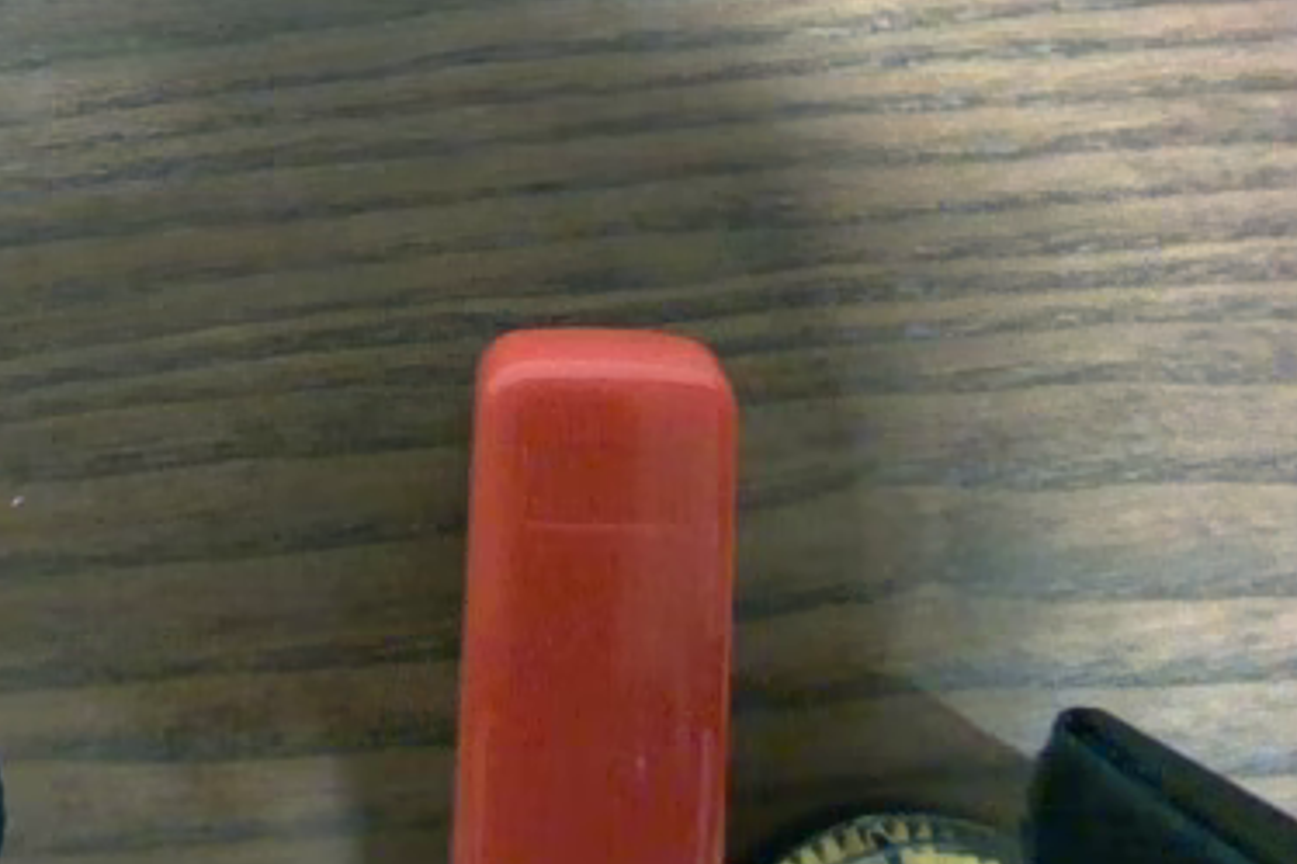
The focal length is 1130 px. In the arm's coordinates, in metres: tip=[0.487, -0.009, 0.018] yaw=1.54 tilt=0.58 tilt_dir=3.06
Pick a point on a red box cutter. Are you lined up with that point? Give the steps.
Red box cutter: at (601, 549)
Going straight down, the gripper lands at: (494, 772)
Gap right in the image ≈ 0.007 m
Gap up in the image ≈ 0.019 m
Image right, in the arm's axes = (cos(yaw), sin(yaw)) = (cos(1.54), sin(1.54)) = (0.031, 1.000)
Image up, in the arm's axes = (-sin(yaw), cos(yaw)) = (-1.000, 0.031)
Move = gap right × image right + gap up × image up = 0.007 × (0.031, 1.000) + 0.019 × (-1.000, 0.031) = (-0.019, 0.008) m
New position = tip + move = (0.487, -0.009) + (-0.019, 0.008) = (0.468, -0.001) m
Distance to move = √((-0.019)² + 0.008²) = 0.021 m
Lined up (within 0.02 m)? 0.021 ≥ 0.02, so no
